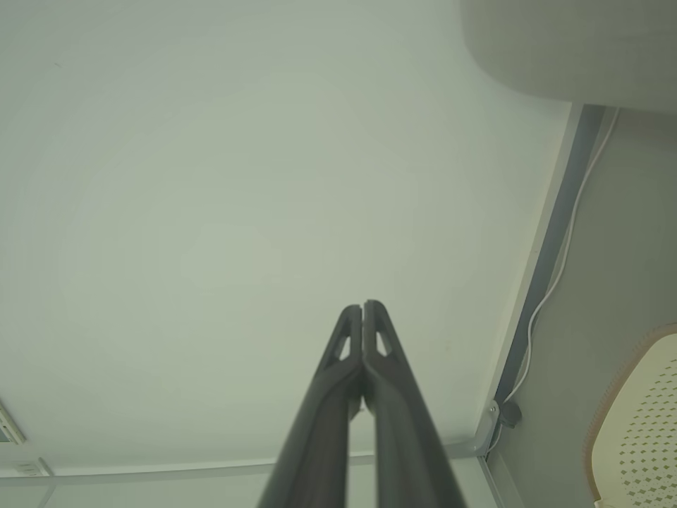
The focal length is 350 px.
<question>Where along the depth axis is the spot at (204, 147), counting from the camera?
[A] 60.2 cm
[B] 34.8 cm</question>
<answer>[A] 60.2 cm</answer>
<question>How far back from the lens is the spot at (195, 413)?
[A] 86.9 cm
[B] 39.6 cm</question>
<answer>[A] 86.9 cm</answer>
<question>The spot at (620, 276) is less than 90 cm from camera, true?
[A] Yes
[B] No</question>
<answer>[A] Yes</answer>
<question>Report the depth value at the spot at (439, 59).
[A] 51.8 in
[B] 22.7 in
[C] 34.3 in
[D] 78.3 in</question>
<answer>[B] 22.7 in</answer>
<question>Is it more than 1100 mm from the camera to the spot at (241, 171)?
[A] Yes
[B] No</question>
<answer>[B] No</answer>
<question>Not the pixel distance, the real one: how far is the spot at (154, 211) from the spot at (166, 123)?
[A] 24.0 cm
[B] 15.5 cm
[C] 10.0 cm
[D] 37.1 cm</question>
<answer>[B] 15.5 cm</answer>
